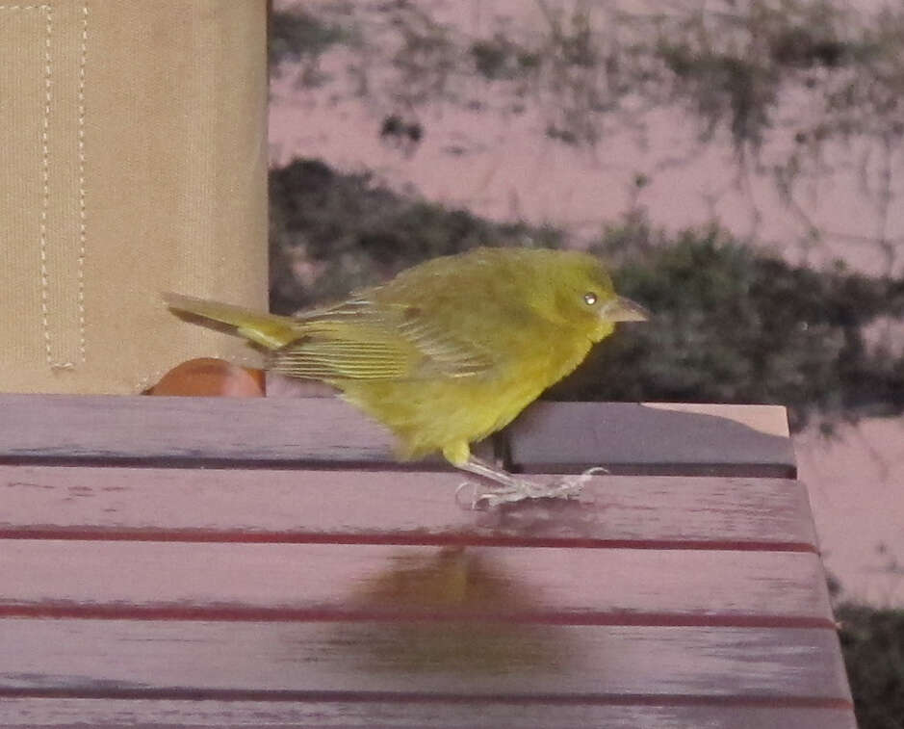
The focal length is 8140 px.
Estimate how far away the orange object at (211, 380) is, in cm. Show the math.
Edge pixels: (142, 391), (266, 390)
Real size: about 4.2 cm
Apparent size = sqrt((266 - 142)^2 + (391 - 390)^2) = 124 px
Distance = focal length * real size / apparent size = 8140 * 4.2 / 124 = 275.7 cm
